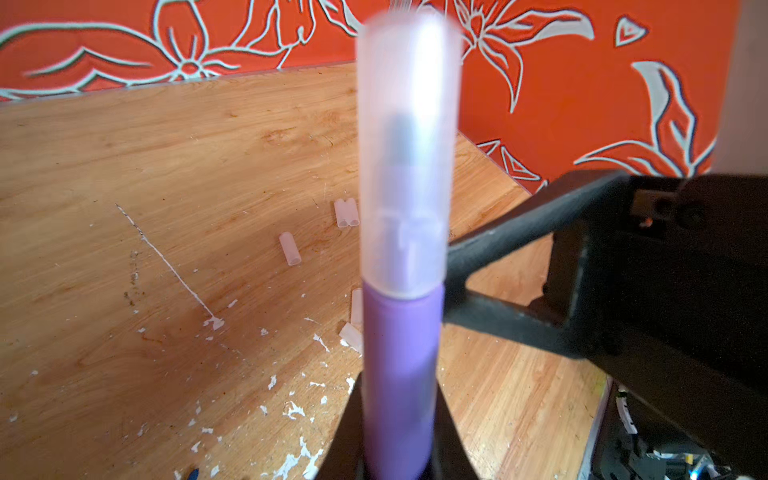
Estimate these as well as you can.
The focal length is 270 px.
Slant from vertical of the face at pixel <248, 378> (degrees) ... 90
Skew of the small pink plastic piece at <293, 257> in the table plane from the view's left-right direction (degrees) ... 58
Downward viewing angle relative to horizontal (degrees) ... 52
